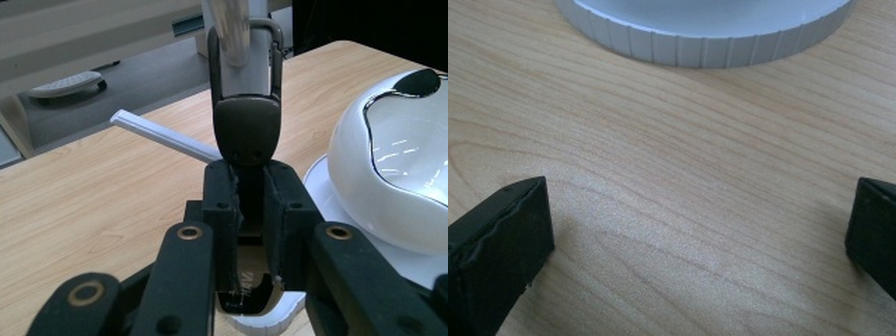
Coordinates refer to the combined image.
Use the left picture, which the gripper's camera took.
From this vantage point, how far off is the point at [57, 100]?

Seen from the camera, the point at [57, 100] lies at a depth of 1.78 m.

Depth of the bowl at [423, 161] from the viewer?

The range from the camera to the bowl at [423, 161] is 0.26 m.

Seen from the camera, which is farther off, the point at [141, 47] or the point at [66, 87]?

Between the point at [141, 47] and the point at [66, 87], the one lying at greater depth is the point at [66, 87].

